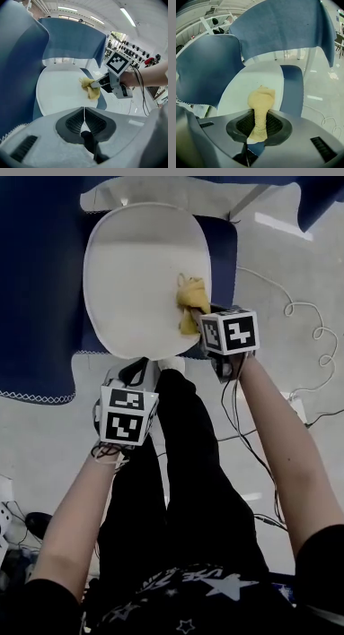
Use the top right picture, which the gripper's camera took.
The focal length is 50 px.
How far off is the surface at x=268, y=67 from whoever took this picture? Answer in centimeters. 22.9 cm
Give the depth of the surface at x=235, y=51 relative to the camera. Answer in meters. 0.279 m
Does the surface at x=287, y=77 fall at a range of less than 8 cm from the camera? no
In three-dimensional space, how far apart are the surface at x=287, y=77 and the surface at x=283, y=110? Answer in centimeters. 12.0 cm
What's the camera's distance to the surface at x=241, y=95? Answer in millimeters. 194 mm
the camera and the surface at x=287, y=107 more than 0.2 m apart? no
